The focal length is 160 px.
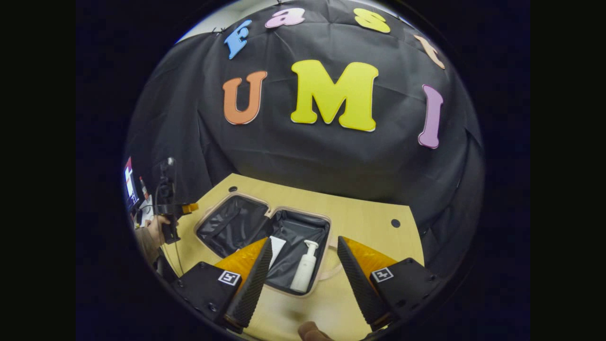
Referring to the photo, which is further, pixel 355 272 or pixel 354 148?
pixel 354 148

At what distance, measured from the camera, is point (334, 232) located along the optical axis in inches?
21.21

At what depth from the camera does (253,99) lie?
678 mm

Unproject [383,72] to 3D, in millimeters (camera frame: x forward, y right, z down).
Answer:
(396, 319, -462)

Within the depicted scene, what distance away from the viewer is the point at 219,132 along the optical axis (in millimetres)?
869

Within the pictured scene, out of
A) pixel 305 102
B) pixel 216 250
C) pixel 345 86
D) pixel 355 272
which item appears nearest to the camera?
pixel 355 272

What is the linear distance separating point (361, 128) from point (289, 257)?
616 mm

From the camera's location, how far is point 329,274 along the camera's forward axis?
0.366 m

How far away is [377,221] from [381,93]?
61.6 centimetres

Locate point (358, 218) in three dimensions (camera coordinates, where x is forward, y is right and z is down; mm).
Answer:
(600, 237, 225)

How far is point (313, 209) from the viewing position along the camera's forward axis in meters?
0.659

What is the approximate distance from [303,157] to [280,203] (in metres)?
0.278

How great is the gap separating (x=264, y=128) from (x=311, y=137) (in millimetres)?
266

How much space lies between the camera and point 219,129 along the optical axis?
2.814 feet

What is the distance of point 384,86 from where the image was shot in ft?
1.409

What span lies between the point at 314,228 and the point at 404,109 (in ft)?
2.156

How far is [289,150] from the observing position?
0.753 metres

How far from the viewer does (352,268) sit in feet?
0.287

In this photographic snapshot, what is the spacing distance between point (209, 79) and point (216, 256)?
3.857 ft

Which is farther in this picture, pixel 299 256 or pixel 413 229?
pixel 413 229

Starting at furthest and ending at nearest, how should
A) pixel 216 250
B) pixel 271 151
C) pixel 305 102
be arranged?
pixel 271 151
pixel 305 102
pixel 216 250

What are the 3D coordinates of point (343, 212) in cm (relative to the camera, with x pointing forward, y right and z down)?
(64.0, 17.6, 20.0)

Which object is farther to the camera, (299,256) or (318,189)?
(318,189)
